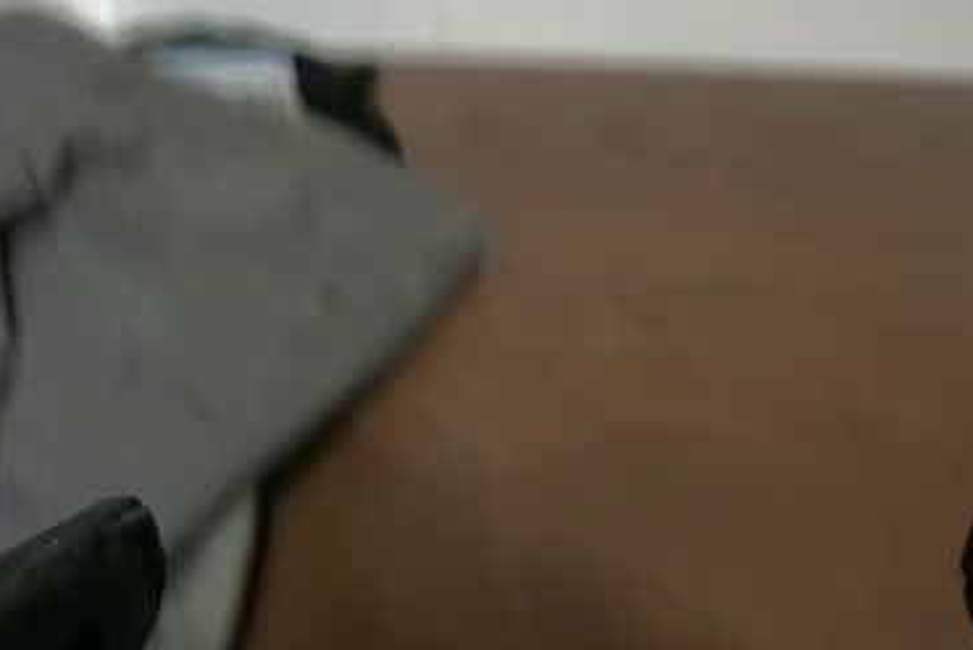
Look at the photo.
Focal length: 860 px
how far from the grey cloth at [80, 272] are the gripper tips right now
Approx. 28.7 cm.
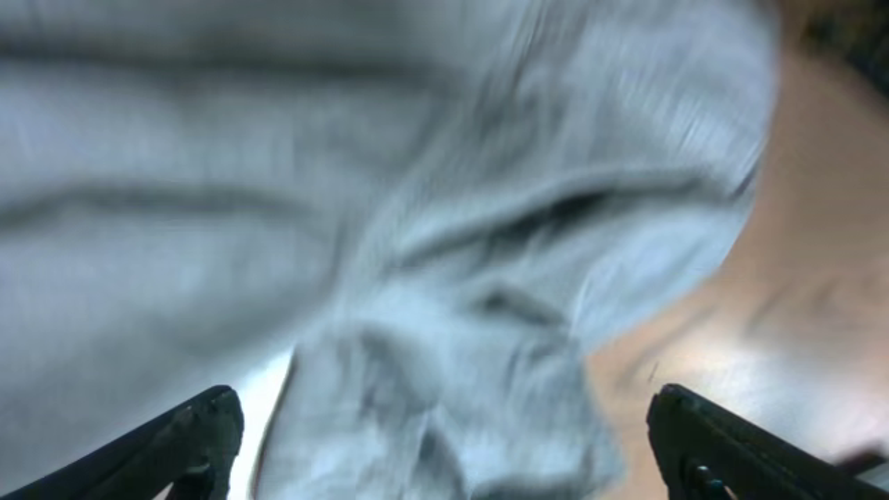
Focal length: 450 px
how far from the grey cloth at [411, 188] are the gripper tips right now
Approx. 19.1 cm.
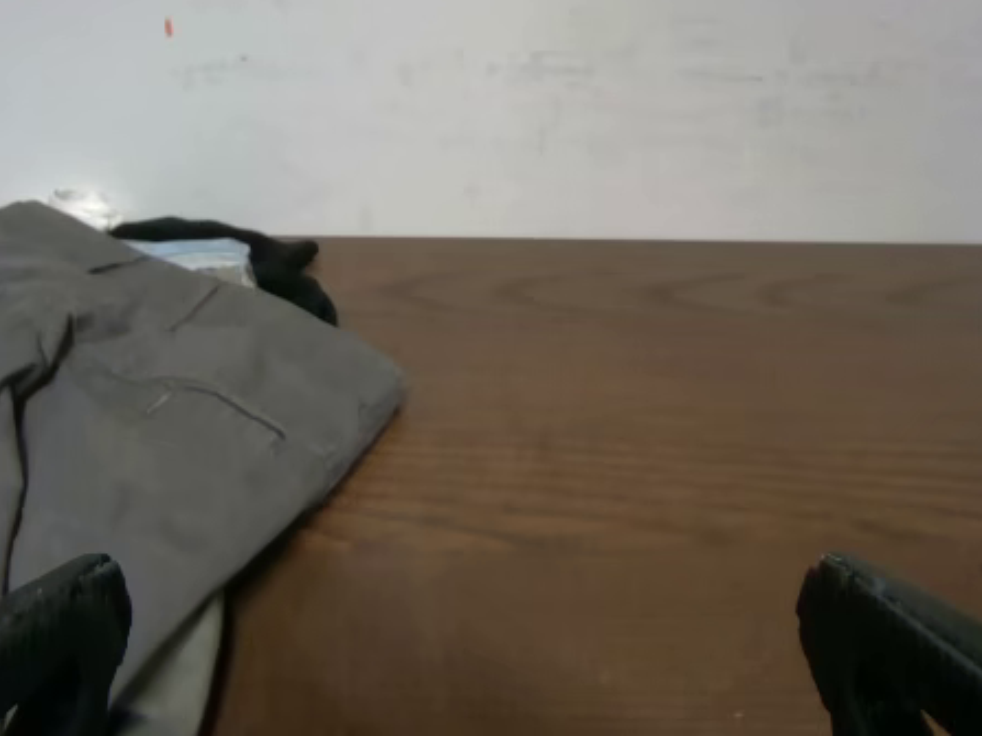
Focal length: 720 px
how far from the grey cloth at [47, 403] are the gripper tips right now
Approx. 31.9 cm.
